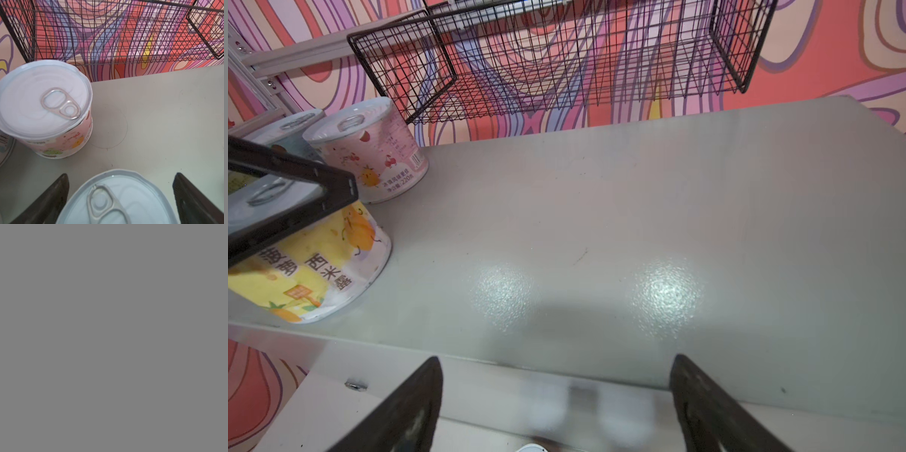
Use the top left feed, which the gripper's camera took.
tool-frame up/down offset to the pink-labelled can located at (41, 101) (millimeters): up: 48
left or right from the jaws to the pink-labelled can located at (41, 101): left
the pink-labelled can located at (41, 101) along-axis offset from the fingertips (millimeters): 34
